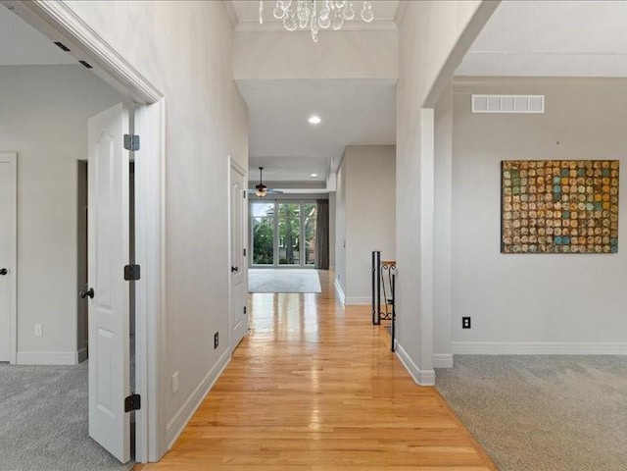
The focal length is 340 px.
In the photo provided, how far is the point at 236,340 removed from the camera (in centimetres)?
388

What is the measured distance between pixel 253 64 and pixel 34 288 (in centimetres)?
326

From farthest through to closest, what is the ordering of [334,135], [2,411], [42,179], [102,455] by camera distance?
[334,135]
[42,179]
[2,411]
[102,455]

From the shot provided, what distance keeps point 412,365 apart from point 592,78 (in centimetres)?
367

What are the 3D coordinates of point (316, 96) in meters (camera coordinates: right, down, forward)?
(0.04, -1.67, 4.07)

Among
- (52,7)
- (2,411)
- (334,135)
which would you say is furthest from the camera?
(334,135)

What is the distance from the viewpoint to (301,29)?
3639 mm

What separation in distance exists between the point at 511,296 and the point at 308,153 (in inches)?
179

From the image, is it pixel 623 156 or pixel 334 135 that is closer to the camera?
pixel 623 156

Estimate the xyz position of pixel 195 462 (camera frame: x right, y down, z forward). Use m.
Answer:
(-0.68, 1.31, 1.95)

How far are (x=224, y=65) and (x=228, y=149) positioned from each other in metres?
0.81

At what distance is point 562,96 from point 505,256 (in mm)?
1875

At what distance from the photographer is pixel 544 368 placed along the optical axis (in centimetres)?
331

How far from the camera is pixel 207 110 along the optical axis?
9.33 ft

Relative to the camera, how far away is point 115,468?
6.21 ft

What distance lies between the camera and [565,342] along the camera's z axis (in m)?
3.71

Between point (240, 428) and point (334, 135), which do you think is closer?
point (240, 428)

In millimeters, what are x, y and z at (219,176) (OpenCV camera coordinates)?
(-897, -568, 3236)

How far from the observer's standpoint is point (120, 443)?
194cm

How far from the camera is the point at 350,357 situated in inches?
141

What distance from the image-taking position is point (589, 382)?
3002mm

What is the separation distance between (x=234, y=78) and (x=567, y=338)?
15.2 feet
